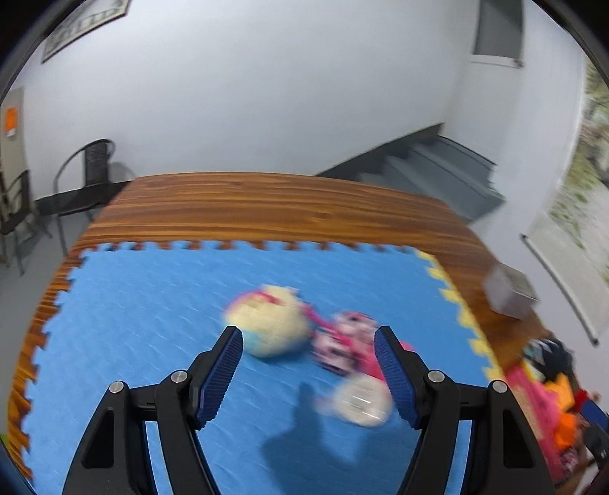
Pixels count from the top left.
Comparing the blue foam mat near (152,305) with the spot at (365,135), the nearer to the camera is the blue foam mat near (152,305).
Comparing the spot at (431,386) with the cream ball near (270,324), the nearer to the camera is the spot at (431,386).
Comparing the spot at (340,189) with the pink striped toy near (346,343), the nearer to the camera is the pink striped toy near (346,343).
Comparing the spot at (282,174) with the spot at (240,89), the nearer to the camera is the spot at (282,174).
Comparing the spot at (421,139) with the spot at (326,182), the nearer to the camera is the spot at (326,182).
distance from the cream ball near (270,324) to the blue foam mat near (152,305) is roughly 0.146 m
